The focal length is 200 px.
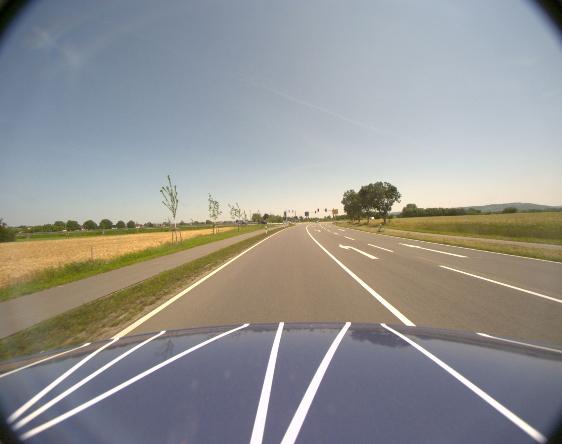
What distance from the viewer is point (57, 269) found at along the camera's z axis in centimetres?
888

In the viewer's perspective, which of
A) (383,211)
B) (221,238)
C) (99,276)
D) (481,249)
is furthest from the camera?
(383,211)

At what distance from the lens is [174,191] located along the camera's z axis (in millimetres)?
17970

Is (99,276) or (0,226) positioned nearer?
(99,276)

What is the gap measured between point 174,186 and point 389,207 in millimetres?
39572

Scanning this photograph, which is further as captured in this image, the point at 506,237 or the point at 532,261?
the point at 506,237

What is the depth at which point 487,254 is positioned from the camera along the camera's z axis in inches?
355

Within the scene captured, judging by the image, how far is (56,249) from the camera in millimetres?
19328

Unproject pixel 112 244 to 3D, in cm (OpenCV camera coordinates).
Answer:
(-2057, 240, 2394)

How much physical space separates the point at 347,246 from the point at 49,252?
83.4 ft

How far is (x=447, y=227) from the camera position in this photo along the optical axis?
22.4 metres

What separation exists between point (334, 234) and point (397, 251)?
1156 centimetres

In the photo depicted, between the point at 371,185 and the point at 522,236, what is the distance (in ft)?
89.0

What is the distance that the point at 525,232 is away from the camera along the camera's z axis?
46.3 ft

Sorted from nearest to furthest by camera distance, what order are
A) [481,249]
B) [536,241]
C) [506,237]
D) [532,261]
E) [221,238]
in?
[532,261], [481,249], [536,241], [506,237], [221,238]

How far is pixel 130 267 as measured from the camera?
34.1 feet

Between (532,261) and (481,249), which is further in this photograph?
(481,249)

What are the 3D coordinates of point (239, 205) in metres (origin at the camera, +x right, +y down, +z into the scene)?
(-8.20, -3.51, 37.63)

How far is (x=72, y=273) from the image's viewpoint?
884 centimetres

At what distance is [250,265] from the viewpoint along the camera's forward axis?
7458 millimetres

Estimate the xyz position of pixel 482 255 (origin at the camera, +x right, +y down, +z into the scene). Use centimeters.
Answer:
(877, 139, 861)

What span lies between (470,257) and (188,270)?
11.2 metres

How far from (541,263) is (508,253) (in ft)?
5.34
